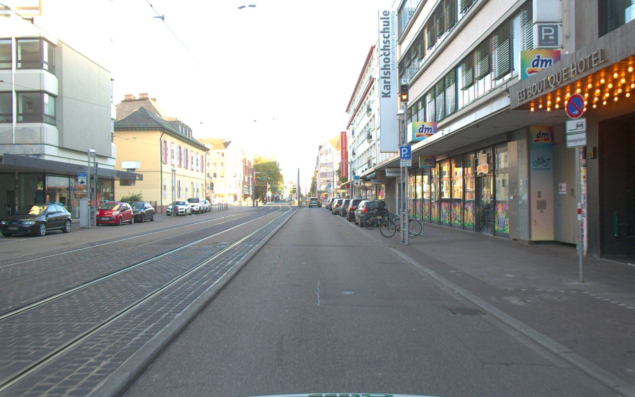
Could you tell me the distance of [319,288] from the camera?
369 inches

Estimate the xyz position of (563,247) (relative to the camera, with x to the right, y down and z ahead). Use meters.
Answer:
(7.00, 1.44, 15.50)

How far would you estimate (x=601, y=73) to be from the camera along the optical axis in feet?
29.9

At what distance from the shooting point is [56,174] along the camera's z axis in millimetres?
34868

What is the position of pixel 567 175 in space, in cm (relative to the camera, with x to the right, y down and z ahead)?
(716, -55, 1563)

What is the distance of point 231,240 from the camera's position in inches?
750

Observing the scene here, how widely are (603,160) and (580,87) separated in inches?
117

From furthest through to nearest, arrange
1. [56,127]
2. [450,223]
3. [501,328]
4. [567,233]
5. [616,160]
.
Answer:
[56,127], [450,223], [567,233], [616,160], [501,328]

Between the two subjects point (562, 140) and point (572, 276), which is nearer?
point (572, 276)

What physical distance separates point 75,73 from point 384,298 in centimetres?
3535

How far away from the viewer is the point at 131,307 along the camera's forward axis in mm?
7375

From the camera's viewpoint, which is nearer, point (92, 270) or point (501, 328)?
point (501, 328)

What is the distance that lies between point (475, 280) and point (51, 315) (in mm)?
7313

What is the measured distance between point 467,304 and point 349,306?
6.25 feet

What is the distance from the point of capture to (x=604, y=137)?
40.5 feet

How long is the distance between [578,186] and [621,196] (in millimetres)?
1130

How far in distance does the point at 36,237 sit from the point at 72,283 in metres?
17.4

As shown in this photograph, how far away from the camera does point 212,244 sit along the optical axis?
57.7ft

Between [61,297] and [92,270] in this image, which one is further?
[92,270]

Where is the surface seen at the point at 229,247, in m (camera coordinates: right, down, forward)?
(-2.88, 1.55, 16.56)

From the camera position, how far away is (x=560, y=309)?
24.3 ft

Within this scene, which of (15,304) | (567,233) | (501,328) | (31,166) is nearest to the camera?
(501,328)

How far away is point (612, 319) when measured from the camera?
674cm
